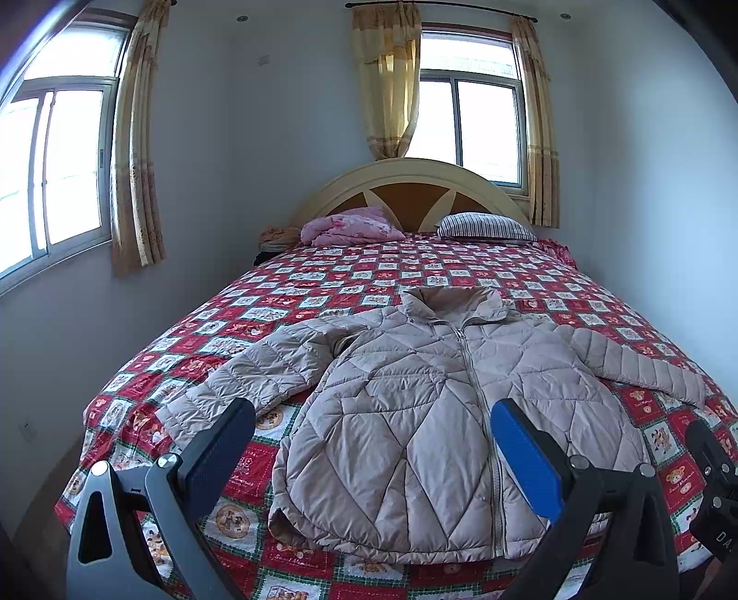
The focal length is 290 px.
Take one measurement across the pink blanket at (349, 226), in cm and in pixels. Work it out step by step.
True span ≈ 54.9 cm
Opposite edges: (301, 231), (390, 223)
Span in pixels = sqrt((390 - 301)^2 + (231 - 223)^2) = 89 px
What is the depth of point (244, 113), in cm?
178.7
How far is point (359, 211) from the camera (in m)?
1.849
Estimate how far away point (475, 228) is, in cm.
158.5
